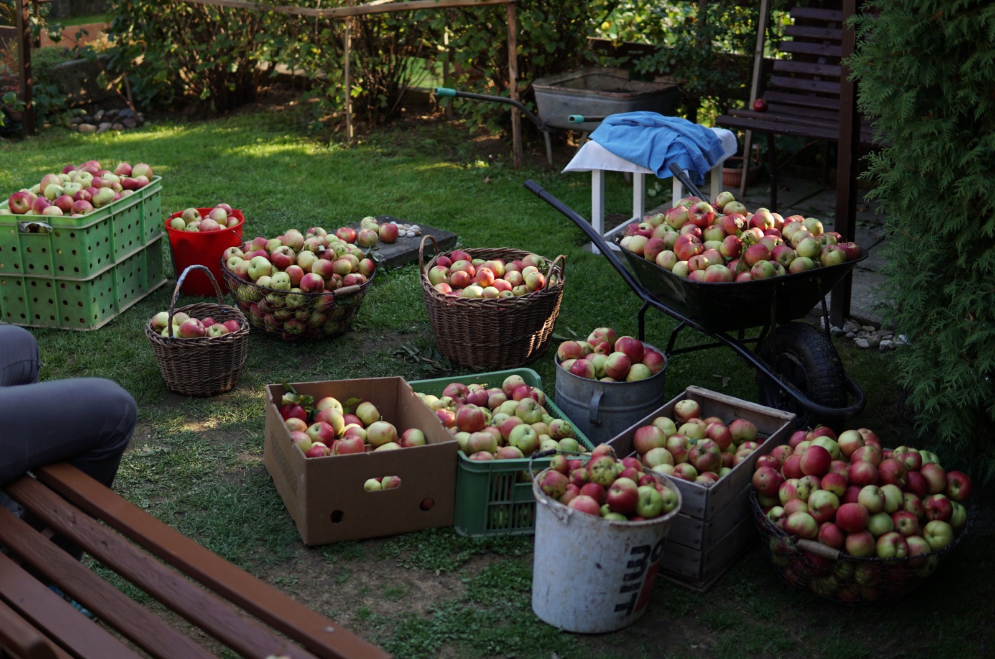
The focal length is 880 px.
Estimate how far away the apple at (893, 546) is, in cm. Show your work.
Edge pixels: (875, 545), (907, 545)
Physical span ≈ 9.7 cm
Span in the image = 907 - 875 = 32 px
Depth = focal length · physical span / span in the image = 880 · 9.7 / 32 = 266.8 cm
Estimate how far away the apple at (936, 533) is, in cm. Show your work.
Edge pixels: (923, 535), (953, 535)
Physical span ≈ 9.4 cm
Span in the image = 953 - 923 = 30 px
Depth = focal length · physical span / span in the image = 880 · 9.4 / 30 = 275.7 cm
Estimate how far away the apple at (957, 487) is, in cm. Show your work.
Edge pixels: (958, 470), (958, 501)
Physical span ≈ 10.2 cm
Span in the image = 501 - 470 = 31 px
Depth = focal length · physical span / span in the image = 880 · 10.2 / 31 = 289.5 cm
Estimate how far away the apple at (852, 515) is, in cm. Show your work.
Edge pixels: (835, 517), (869, 517)
Physical span ≈ 10.3 cm
Span in the image = 869 - 835 = 34 px
Depth = focal length · physical span / span in the image = 880 · 10.3 / 34 = 266.6 cm
